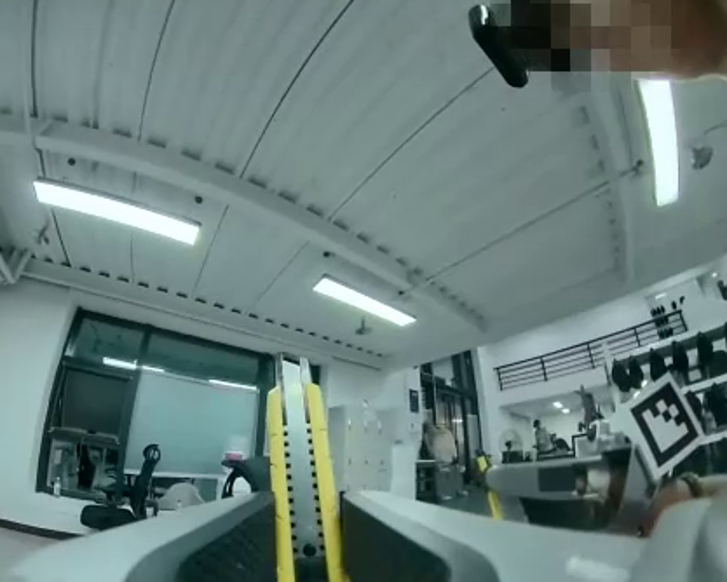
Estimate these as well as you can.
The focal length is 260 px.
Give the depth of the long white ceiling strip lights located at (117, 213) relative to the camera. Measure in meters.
1.23

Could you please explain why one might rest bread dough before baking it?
Resting lets the yeast produce gas so the dough rises and the bread turns out lighter.

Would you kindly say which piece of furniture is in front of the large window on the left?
A black office chair

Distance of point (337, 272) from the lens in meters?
2.63

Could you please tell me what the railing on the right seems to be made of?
Dark-painted metal

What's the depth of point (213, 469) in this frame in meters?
2.26

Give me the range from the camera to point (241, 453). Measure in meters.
2.13

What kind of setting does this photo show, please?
An indoor workshop or lab-like room

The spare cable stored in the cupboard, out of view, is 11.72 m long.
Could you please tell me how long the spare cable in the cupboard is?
The spare cable is 11.72 m long.

